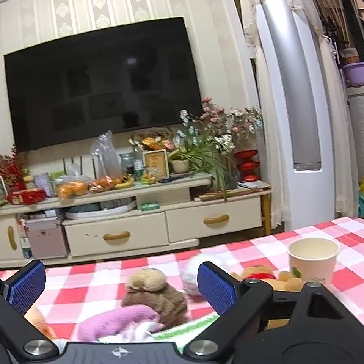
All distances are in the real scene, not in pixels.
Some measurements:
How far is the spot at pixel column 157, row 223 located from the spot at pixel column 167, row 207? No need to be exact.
approximately 0.1 m

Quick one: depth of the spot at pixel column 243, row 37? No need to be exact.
approximately 1.5 m

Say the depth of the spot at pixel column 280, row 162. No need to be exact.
approximately 1.4 m

